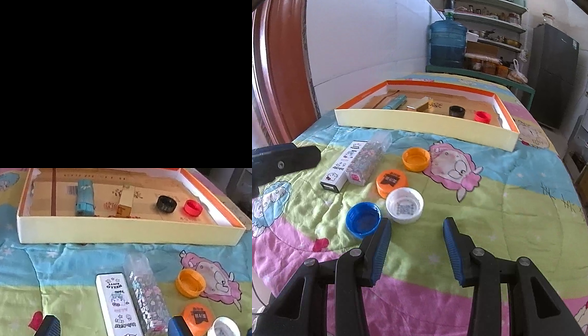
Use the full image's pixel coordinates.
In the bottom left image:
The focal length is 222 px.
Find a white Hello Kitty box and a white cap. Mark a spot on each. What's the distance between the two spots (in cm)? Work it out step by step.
White Hello Kitty box: pixel (121, 321), depth ≈ 16.8 cm
White cap: pixel (223, 331), depth ≈ 17.5 cm
Offset across the image ≈ 9.3 cm
Depth offset = 17.5 - 16.8 = 0.7 cm
Total distance = √(offset across the image² + depth offset²) = √(9.3² + 0.7²) = 9.3 cm
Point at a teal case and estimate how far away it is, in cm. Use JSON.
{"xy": [84, 197], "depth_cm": 28.2}
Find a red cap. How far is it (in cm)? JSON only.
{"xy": [193, 207], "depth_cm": 34.6}
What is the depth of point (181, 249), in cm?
26.4
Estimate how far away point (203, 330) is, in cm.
17.3
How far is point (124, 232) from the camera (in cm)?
23.8
